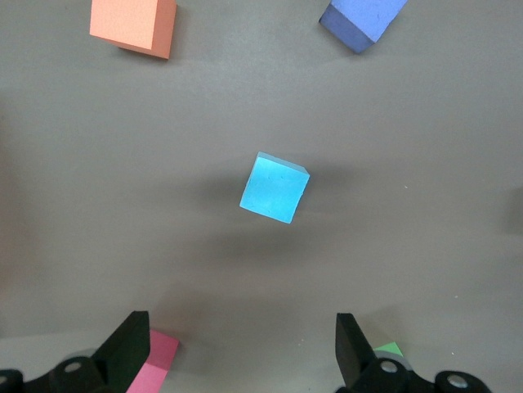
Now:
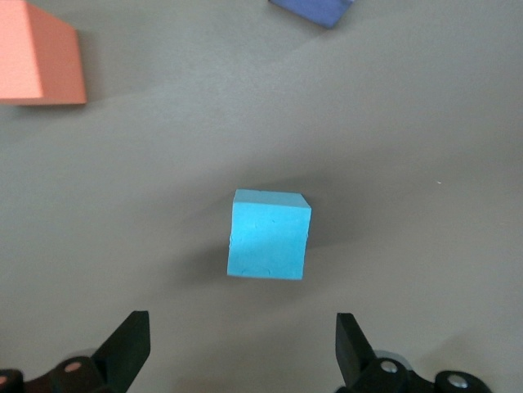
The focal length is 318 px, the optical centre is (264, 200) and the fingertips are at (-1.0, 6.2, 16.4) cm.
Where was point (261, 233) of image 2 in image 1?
[271, 183]
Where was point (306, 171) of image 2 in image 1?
[312, 151]
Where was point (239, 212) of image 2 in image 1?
[259, 164]
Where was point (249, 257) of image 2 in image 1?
[258, 198]
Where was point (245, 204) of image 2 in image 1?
[265, 160]
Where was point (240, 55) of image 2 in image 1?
[288, 55]
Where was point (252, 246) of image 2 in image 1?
[262, 190]
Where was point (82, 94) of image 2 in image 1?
[168, 52]
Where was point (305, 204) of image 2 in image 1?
[306, 172]
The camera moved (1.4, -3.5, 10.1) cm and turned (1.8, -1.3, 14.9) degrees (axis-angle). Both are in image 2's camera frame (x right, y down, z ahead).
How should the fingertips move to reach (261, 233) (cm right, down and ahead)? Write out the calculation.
In image 1: (271, 183)
Lens distortion: small
Without the rotation = (271, 183) rotated by (-1.8, 1.3, -14.9) degrees = (275, 191)
Disparity in y = 191 - 233 = -42 px
Pixels from centre = 191 - 200 = -9 px
Depth = (focal length × move down - pixels from centre × move ahead) / disparity = (318 × (-3.5) - (-9) × 10.1) / (-42) = (-1113 - (-90.9)) / (-42) = -1022.1 / (-42) = 24.3 cm
Right of the camera = (x - centre x) × depth / focal length = (261 - 264) × 24.3 / 318 = -0.2 cm
Down from the camera = (y - centre y) × depth / focal length = (233 - 200) × 24.3 / 318 = 2.5 cm
Offset = (right, down, depth) - fingertips = (-0.2, 2.5, 24.3) - (-1.0, 6.2, 16.4) = (0.8, -3.7, 7.9) cm
Would closing now pinch that exact spot? no
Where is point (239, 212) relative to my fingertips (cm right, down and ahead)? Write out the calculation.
In image 1: (259, 164)
Lens distortion: small
Without the rotation = (259, 164) rotated by (-1.8, 1.3, -14.9) degrees = (258, 176)
Disparity in y = 176 - 212 = -36 px
Pixels from centre = 176 - 200 = -24 px
Depth = (focal length × move down - pixels from centre × move ahead) / disparity = (318 × (-3.5) - (-24) × 10.1) / (-36) = (-1113 - (-242.4)) / (-36) = -870.6 / (-36) = 24.2 cm
Right of the camera = (x - centre x) × depth / focal length = (239 - 264) × 24.2 / 318 = -1.9 cm
Down from the camera = (y - centre y) × depth / focal length = (212 - 200) × 24.2 / 318 = 0.9 cm
Offset = (right, down, depth) - fingertips = (-1.9, 0.9, 24.2) - (-1.0, 6.2, 16.4) = (-0.9, -5.3, 7.8) cm
Would closing now pinch that exact spot? no
